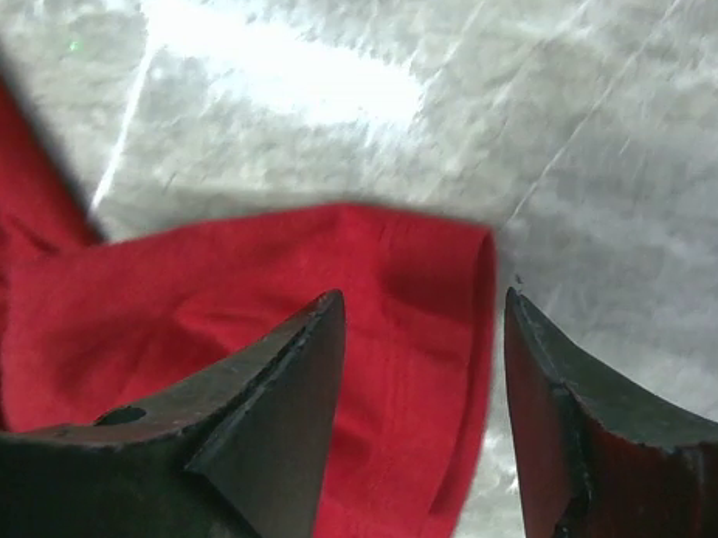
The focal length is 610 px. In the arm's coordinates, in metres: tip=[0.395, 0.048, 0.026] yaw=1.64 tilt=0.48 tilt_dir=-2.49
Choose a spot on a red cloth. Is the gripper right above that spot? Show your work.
Red cloth: pixel (61, 327)
Spot straight below the gripper: (434, 284)
Offset right in the image ≈ -0.105 m
Offset up in the image ≈ -0.019 m
Image right, in the arm's axes = (cos(yaw), sin(yaw)) = (cos(1.64), sin(1.64)) = (-0.069, 0.998)
Image up, in the arm's axes = (-sin(yaw), cos(yaw)) = (-0.998, -0.069)
Move = offset right * image right + offset up * image up = -0.105 * (-0.069, 0.998) + (-0.019) * (-0.998, -0.069) = (0.026, -0.103) m
New position = tip + move = (0.395, 0.048) + (0.026, -0.103) = (0.421, -0.055) m
Length of the move = sqrt(0.026^2 + (-0.103)^2) = 0.106 m
Lined up (within 0.02 m)? 0.106 >= 0.02, so no
